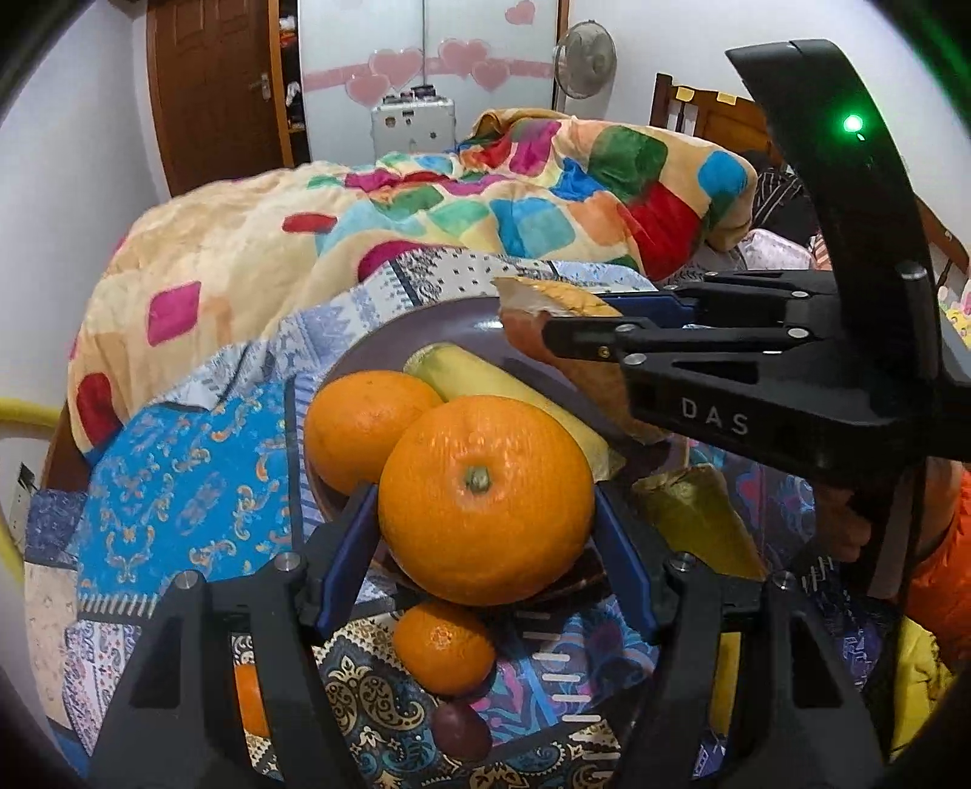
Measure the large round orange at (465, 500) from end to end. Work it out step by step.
Real size ≈ 5.9 cm
Edge pixels: (378, 500), (593, 500)
Size in pixels = 593 - 378 = 215 px
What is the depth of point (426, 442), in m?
0.101
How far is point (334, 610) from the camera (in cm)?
6.4
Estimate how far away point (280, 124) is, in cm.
122.0
